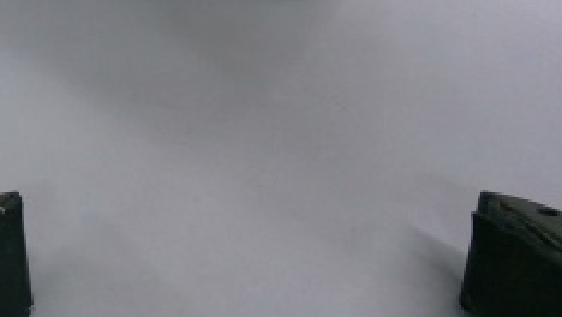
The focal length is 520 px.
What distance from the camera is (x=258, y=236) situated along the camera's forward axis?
106 millimetres

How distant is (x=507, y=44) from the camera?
0.14 metres

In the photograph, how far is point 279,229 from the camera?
0.353ft

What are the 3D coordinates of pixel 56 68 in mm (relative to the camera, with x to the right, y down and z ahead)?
(-54, -22, 120)

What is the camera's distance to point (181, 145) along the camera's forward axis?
11.4 cm

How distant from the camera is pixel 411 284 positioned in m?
0.11

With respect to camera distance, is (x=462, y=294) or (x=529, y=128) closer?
(x=462, y=294)

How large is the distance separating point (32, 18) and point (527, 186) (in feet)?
0.40

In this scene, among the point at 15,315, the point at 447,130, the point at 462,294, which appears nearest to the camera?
the point at 15,315

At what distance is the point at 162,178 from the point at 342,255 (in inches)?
1.60

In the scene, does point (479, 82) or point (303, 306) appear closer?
point (303, 306)

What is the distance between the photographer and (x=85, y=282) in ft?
0.32

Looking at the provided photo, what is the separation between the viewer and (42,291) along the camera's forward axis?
0.308 feet

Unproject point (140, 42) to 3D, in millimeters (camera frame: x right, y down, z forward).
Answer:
(-35, -29, 127)

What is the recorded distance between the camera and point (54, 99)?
0.12 m

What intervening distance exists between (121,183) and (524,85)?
3.83 inches

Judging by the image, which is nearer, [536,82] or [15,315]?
[15,315]

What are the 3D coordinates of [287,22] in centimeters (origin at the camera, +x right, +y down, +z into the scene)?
(0.1, -3.4, 13.6)

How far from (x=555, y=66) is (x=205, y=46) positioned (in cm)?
8.5

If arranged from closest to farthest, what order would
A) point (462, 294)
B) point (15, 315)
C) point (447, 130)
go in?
point (15, 315)
point (462, 294)
point (447, 130)

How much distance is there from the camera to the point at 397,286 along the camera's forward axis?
4.13 inches

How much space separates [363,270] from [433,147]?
0.112 feet

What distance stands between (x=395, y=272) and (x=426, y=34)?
6.4cm
